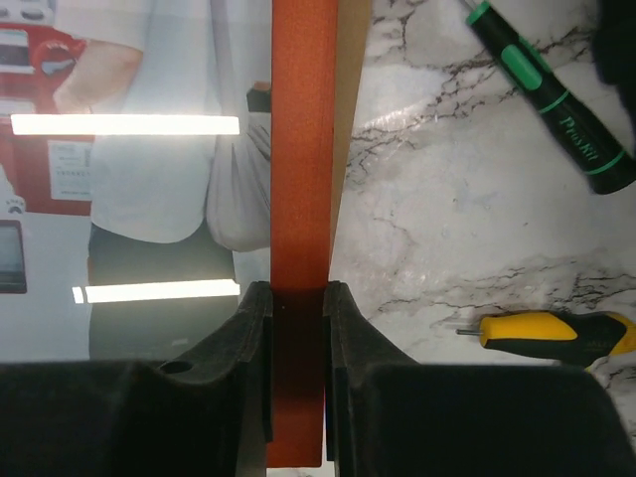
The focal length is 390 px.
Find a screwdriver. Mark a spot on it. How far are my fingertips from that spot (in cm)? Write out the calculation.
Where the fingertips would meet: at (304, 292), depth ≈ 14.9 cm
Screwdriver: at (574, 340), depth ≈ 17.9 cm
Ahead = object depth - fingertip depth = 17.9 - 14.9 = 3.0 cm
Right of the fingertips ≈ 12.4 cm
Down from the fingertips ≈ 2.7 cm
Total distance = √(ahead² + right² + down²) = √(3.0² + 12.4² + 2.7²) = 13.0 cm
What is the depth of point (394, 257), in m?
0.18
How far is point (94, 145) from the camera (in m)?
0.15
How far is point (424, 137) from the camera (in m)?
0.17
